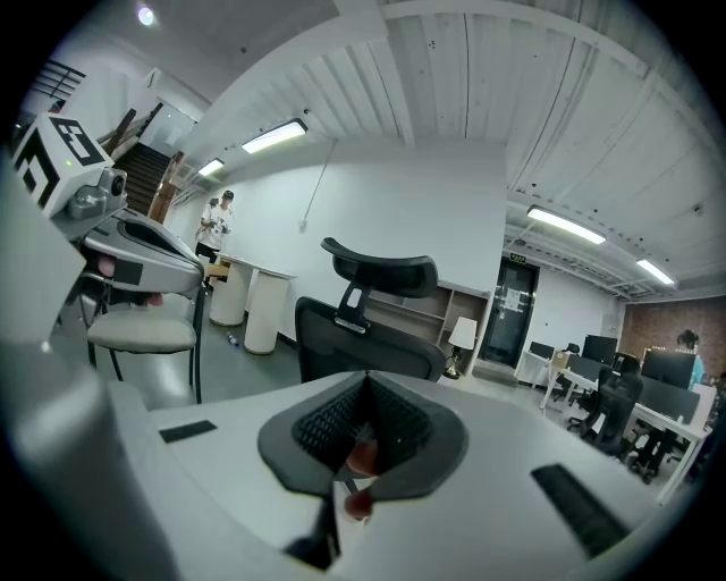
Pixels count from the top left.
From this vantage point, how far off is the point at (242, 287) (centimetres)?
Approx. 166.2 centimetres.

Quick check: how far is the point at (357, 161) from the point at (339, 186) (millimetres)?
Approx. 372 millimetres.

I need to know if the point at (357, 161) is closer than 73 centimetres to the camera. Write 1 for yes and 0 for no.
0

